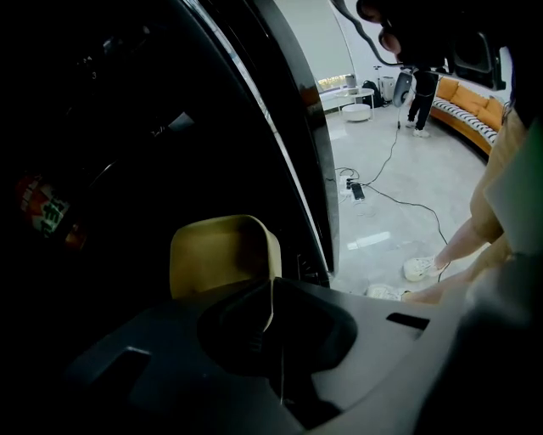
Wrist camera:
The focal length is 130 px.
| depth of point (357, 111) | 62.4 inches |
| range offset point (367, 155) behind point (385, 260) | 21.4 inches |
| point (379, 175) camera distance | 40.4 inches |
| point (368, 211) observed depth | 35.9 inches |
